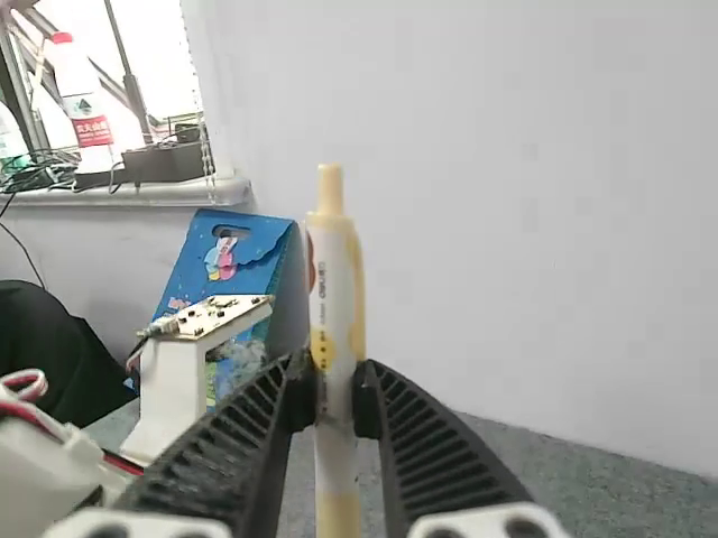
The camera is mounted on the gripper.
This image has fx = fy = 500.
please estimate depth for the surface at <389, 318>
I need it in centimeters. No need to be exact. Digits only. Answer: 60
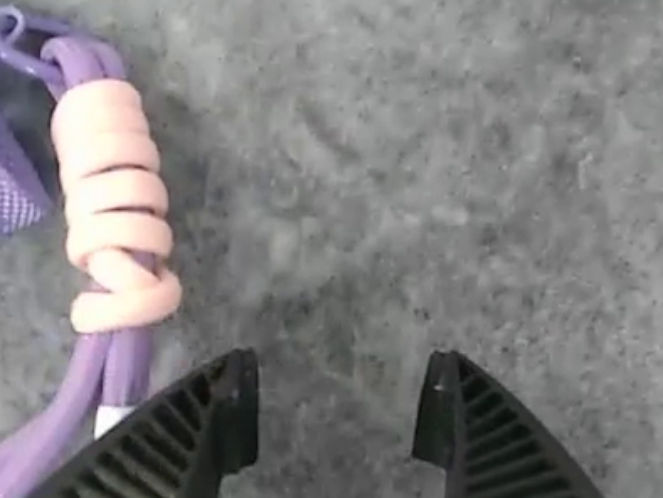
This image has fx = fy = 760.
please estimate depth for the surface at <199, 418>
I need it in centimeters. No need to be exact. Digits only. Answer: 11
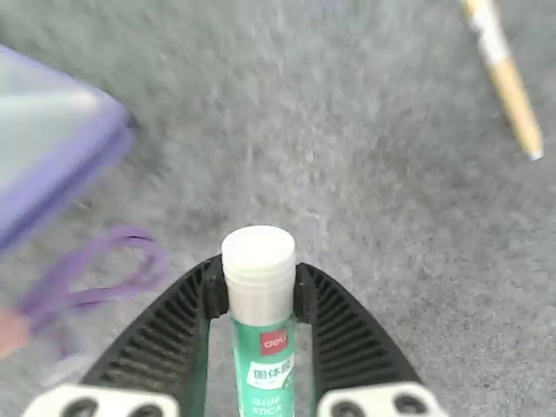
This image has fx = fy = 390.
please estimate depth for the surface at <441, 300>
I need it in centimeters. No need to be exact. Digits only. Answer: 28
